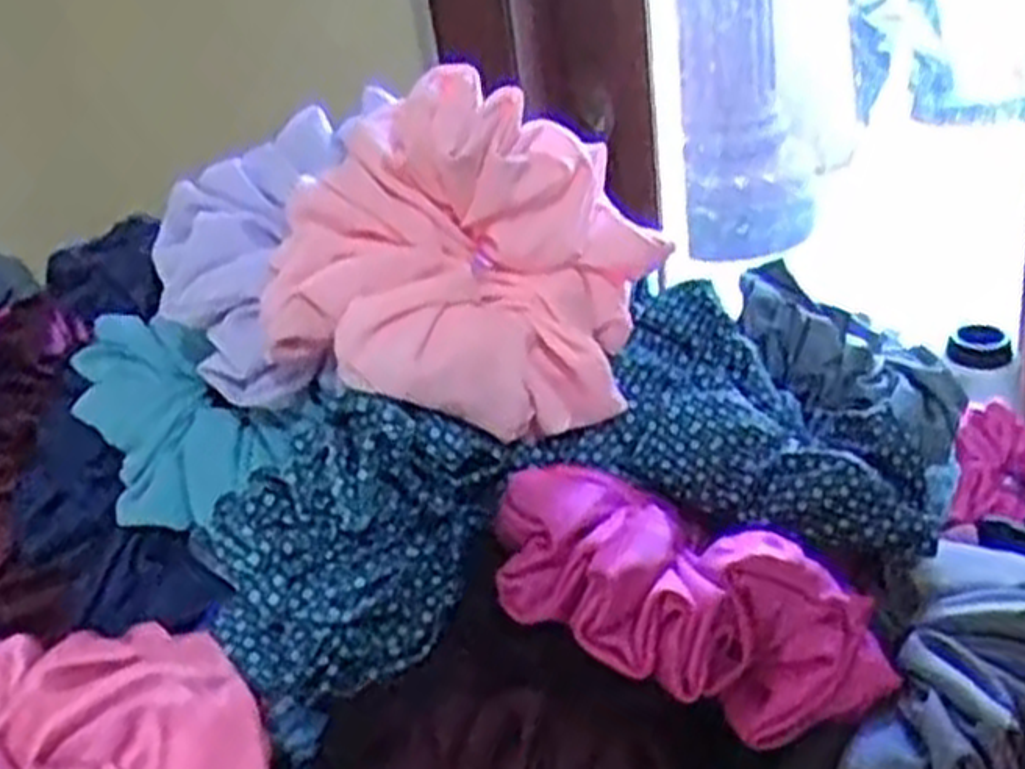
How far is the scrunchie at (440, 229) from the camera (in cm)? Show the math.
Edges: (288, 208), (633, 326)
Physical size ≈ 11.8 cm
Size in pixels = sqrt((633 - 288)^2 + (326 - 208)^2) = 365 px
Focal length ≈ 1210 px
Depth = focal length * physical size / size in pixels = 1210 * 11.8 / 365 = 39.1 cm
